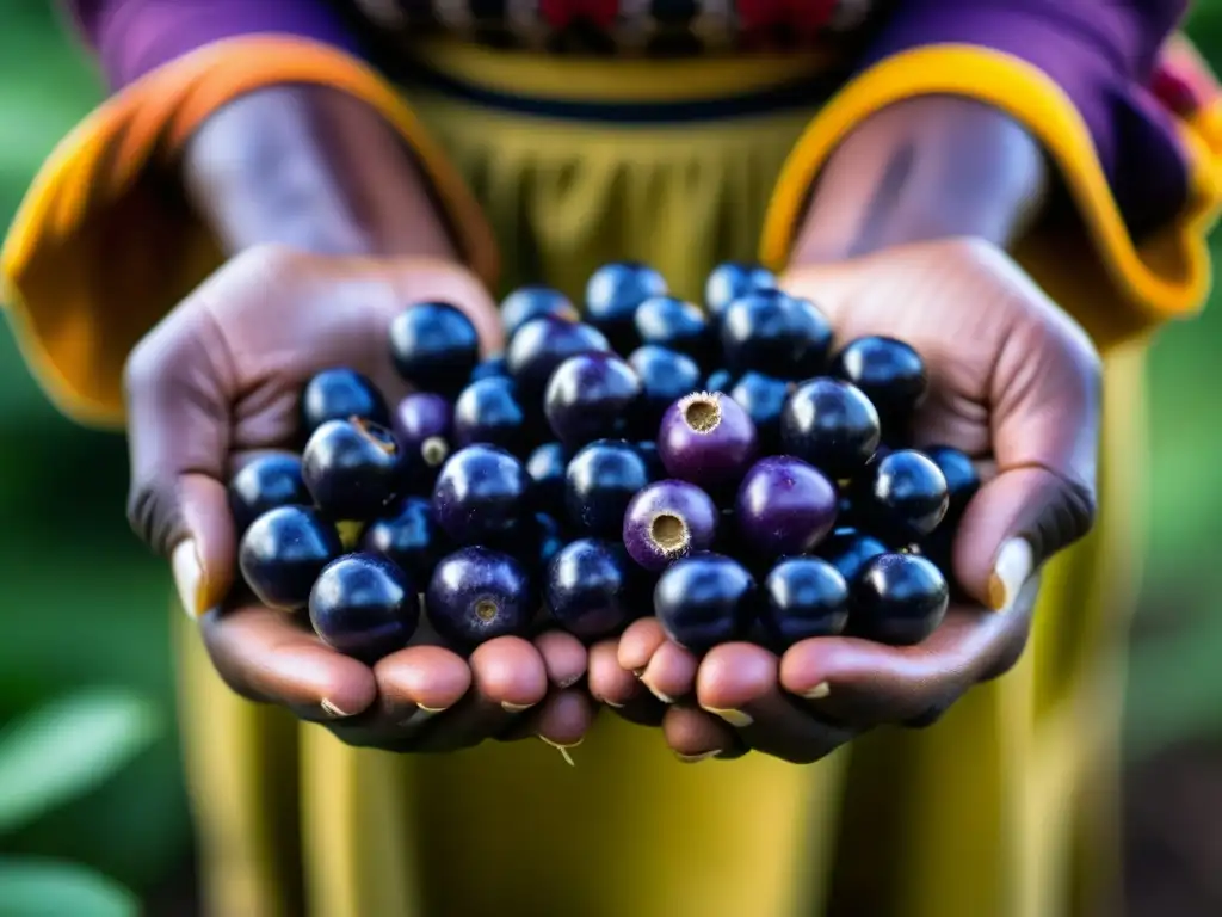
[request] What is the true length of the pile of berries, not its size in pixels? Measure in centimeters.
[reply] About 15.0 centimetres.
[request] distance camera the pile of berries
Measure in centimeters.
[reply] About 46.3 centimetres.
